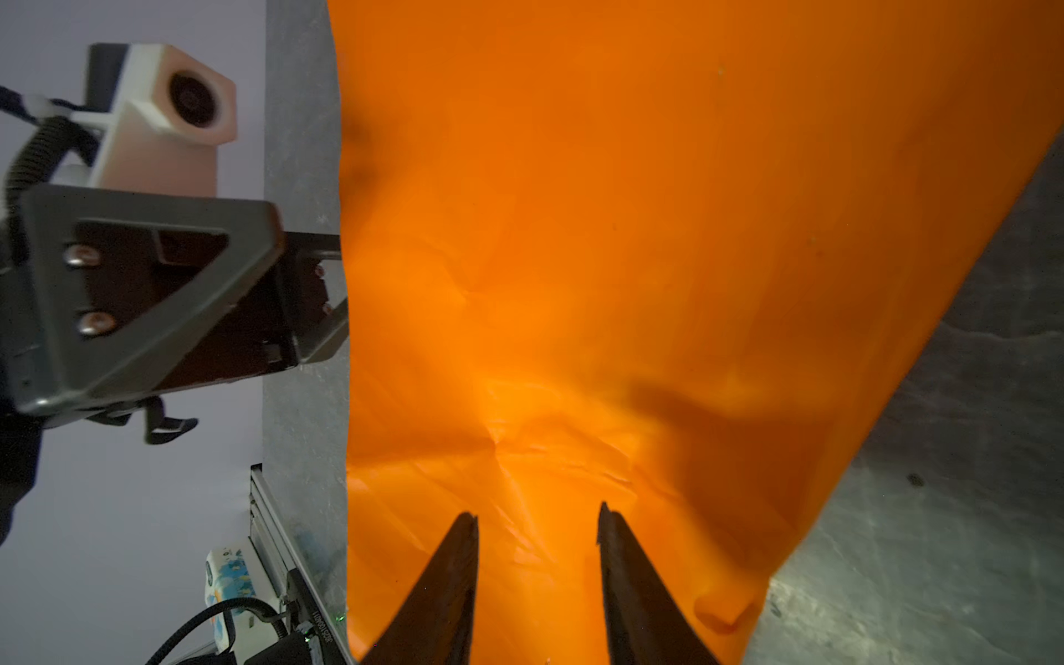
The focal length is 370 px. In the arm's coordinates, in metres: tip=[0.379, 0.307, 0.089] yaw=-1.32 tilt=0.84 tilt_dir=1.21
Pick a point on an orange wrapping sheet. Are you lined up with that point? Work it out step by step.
Orange wrapping sheet: at (678, 206)
Spot straight below the gripper: (627, 470)
Offset right in the picture ≈ 0.021 m
Offset up in the picture ≈ 0.081 m
Picture right, in the arm's axes = (cos(yaw), sin(yaw)) = (cos(-1.32), sin(-1.32)) = (0.248, -0.969)
Picture up, in the arm's axes = (-sin(yaw), cos(yaw)) = (0.969, 0.248)
Move = offset right * picture right + offset up * picture up = 0.021 * (0.248, -0.969) + 0.081 * (0.969, 0.248) = (0.084, 0.000) m
Goal = tip + move = (0.379, 0.307) + (0.084, 0.000) = (0.463, 0.307) m
Distance to move = sqrt(0.084^2 + 0.000^2) = 0.084 m
Lined up (within 0.02 m)? 0.084 >= 0.02, so no
